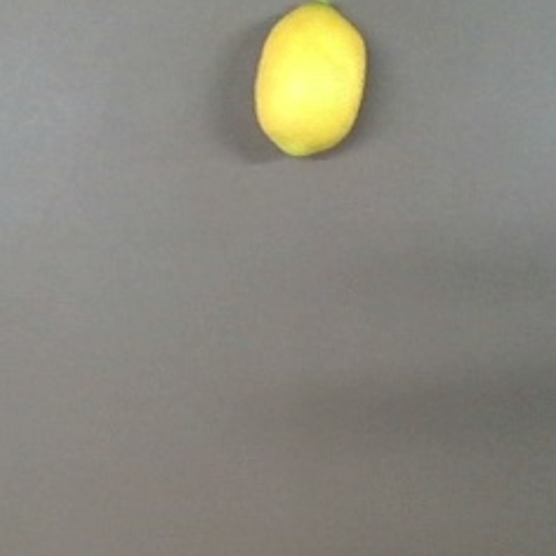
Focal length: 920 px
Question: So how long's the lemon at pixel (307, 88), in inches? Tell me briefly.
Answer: The longest visible dimension of the lemon at pixel (307, 88) is 3.4 in.

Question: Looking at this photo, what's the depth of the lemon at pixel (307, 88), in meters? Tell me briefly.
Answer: In camera coordinates, the lemon at pixel (307, 88) has a depth of 0.510 m.

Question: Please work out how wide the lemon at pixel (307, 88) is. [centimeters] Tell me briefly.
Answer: The physical width of the lemon at pixel (307, 88) comes out to 6.0 cm.

